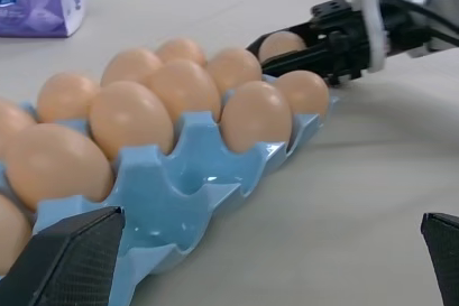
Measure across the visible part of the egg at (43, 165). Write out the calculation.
Actual size ≈ 4.1 cm
Edges: (6, 170), (105, 158)
Apparent size = sqrt((105 - 6)^2 + (170 - 158)^2) = 100 px
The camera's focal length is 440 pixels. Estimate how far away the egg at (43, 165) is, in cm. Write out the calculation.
Depth = focal length * actual size / apparent size = 440 * 4.1 / 100 = 18.0 cm
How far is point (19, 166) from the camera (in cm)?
18.3
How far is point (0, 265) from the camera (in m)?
0.16
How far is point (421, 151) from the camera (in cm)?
30.1
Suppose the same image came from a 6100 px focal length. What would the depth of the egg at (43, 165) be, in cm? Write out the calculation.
Depth = focal length * actual size / apparent size = 6100 * 4.1 / 100 = 250.1 cm
